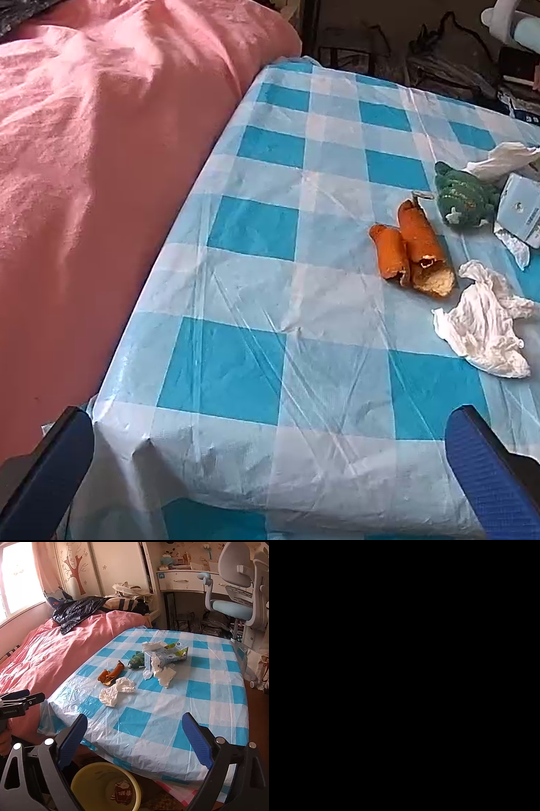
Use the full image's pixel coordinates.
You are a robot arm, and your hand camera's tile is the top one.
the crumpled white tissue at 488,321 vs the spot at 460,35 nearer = crumpled white tissue at 488,321
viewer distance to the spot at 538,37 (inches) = 25.2
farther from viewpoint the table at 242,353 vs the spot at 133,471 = table at 242,353
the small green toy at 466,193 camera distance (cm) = 31.3
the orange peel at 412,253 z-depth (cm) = 27.0
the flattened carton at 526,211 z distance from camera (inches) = 11.4
